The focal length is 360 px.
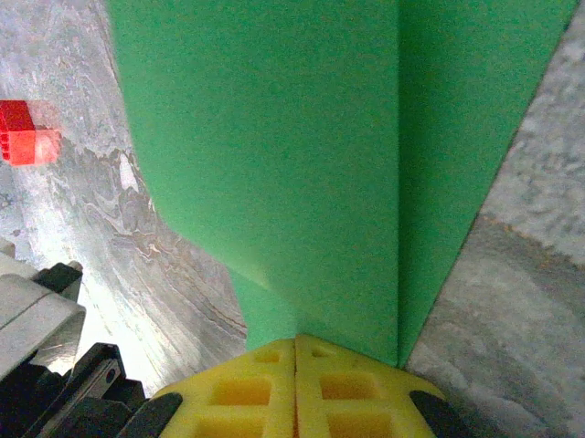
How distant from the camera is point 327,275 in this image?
0.264ft

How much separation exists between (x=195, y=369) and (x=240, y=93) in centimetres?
12.5

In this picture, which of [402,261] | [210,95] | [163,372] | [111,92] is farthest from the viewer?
[163,372]

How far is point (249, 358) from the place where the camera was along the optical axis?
7.8 cm

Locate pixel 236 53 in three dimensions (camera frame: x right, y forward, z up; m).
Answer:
(-0.014, 0.085, 0.040)

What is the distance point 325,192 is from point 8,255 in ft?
0.315

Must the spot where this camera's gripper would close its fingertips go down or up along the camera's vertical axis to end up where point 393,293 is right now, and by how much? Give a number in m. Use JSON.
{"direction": "up", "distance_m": 0.021}

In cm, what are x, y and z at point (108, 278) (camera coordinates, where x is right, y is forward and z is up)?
(-12.5, 24.0, -4.0)

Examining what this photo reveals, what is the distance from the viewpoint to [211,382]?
0.224 ft

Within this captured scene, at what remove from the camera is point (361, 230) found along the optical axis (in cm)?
7.1

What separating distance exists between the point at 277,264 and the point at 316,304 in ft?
0.050

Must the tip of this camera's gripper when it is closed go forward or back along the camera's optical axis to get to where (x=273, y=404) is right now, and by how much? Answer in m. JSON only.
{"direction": "back", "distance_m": 0.033}

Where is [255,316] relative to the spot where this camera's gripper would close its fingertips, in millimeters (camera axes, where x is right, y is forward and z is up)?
(-13, 16, 6)

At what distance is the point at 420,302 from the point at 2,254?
114 mm

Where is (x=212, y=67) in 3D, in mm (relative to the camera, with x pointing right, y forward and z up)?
(-22, 94, 40)

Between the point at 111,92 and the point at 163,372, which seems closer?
the point at 111,92

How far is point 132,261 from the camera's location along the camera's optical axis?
19.1 cm

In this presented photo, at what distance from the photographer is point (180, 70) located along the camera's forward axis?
0.354ft

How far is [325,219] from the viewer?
0.252 feet

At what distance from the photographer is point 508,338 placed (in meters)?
0.056

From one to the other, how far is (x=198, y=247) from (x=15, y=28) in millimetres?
288

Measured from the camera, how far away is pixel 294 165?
80mm

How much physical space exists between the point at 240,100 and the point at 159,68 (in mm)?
48

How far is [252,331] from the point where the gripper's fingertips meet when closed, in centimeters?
2.4

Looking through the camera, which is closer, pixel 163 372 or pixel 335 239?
pixel 335 239

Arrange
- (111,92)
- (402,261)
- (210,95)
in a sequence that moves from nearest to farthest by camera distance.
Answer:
(402,261)
(210,95)
(111,92)

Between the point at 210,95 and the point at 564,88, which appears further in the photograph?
the point at 210,95
